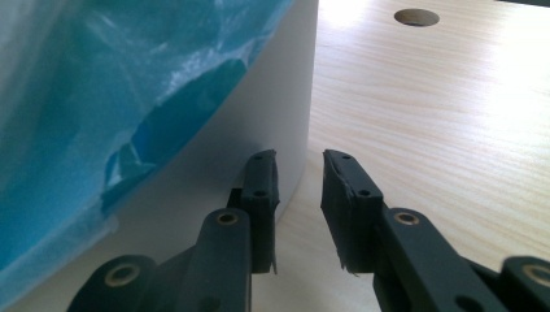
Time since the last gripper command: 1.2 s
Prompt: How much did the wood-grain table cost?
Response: The photo can't show what the table cost.

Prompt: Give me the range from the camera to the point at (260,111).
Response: 3.9 inches

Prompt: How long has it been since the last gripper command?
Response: 1.2 s

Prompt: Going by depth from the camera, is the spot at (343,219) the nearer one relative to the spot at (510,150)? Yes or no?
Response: yes

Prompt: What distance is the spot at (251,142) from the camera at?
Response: 4.0 inches

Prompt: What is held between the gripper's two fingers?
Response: Nothing, the gap is empty

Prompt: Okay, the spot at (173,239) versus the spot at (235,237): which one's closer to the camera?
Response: the spot at (235,237)

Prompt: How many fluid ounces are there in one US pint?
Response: One US pint contains 16 US fluid ounces.

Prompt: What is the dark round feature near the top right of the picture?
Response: A round hole in the tabletop

